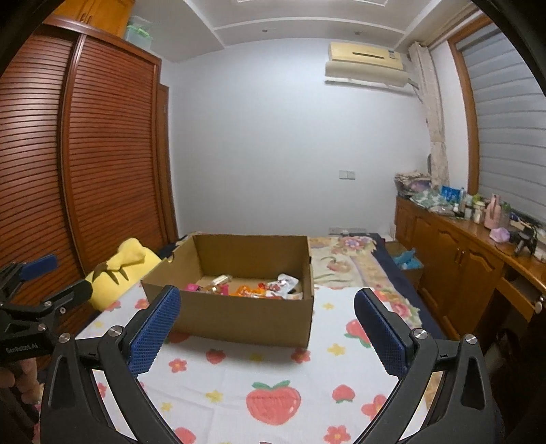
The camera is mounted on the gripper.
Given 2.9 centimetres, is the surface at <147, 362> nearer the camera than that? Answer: No.
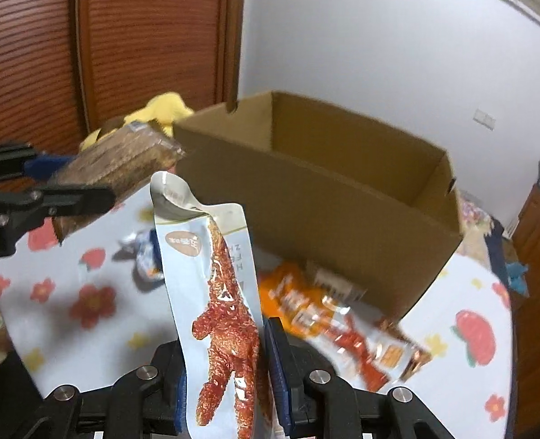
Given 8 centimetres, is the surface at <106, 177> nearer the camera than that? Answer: No.
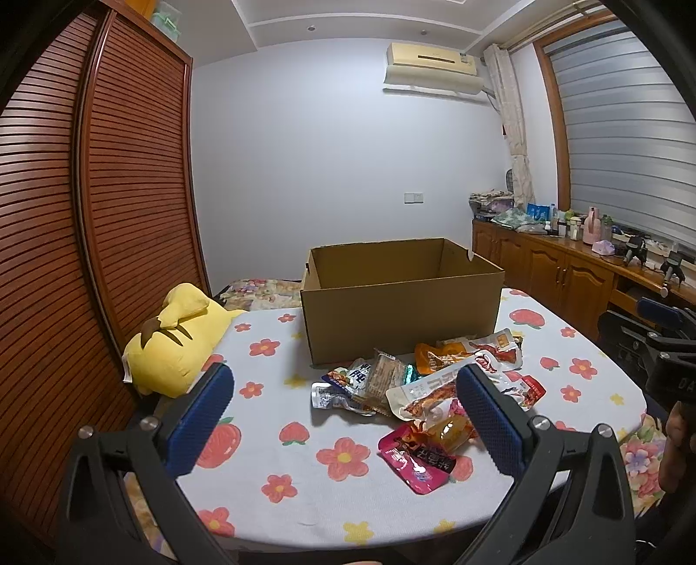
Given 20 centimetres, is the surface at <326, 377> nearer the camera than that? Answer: No.
